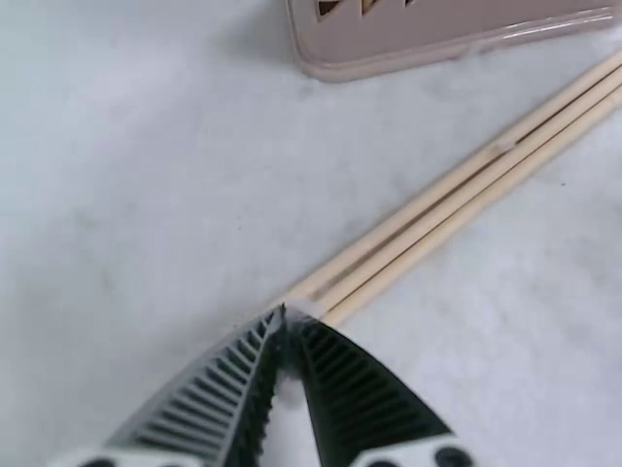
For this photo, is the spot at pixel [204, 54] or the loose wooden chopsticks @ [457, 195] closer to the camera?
the loose wooden chopsticks @ [457, 195]
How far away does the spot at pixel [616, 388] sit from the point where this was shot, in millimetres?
127 millimetres
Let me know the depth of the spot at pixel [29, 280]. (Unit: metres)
0.160 metres
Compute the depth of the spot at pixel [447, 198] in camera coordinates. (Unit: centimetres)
15.1 centimetres
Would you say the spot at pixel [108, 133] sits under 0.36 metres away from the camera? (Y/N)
Y
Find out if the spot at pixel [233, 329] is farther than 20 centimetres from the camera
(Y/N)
N
